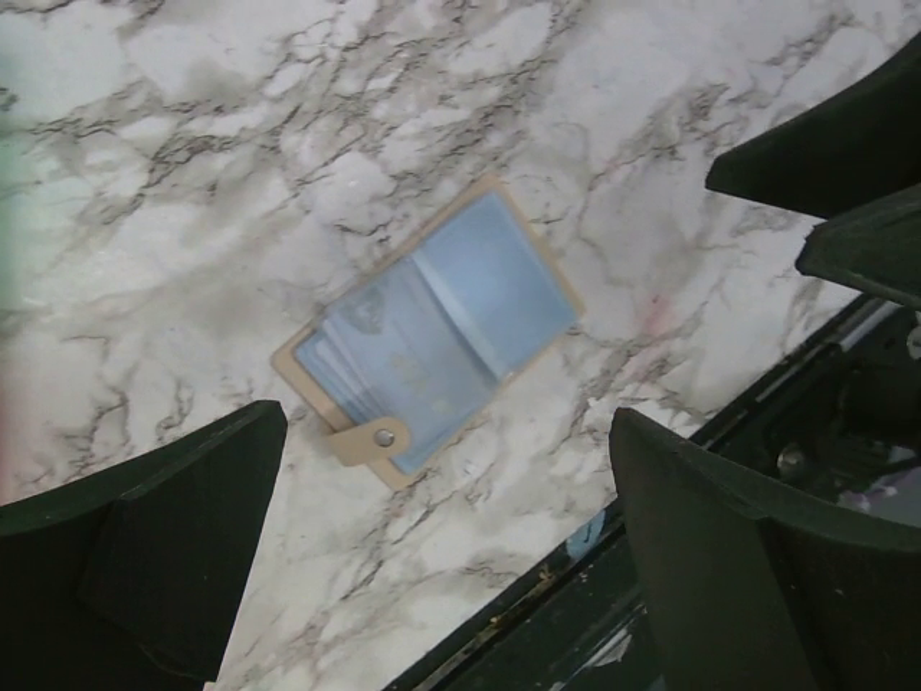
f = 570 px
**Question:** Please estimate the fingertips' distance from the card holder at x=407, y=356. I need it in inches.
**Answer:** About 6.1 inches.

